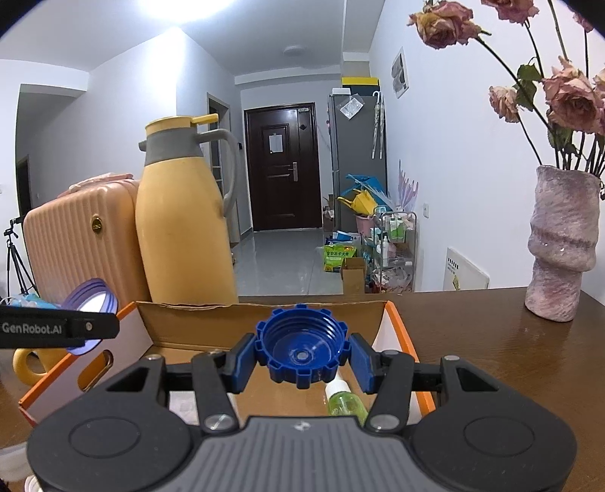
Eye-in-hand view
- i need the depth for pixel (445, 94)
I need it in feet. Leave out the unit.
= 3
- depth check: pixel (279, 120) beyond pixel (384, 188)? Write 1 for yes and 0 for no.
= 1
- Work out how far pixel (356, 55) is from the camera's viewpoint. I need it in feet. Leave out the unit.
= 9
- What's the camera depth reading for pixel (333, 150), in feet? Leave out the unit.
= 9
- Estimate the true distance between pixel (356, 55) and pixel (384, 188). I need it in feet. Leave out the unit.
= 6
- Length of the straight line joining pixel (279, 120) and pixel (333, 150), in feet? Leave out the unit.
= 7
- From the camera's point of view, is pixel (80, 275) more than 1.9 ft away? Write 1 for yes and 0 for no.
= 0
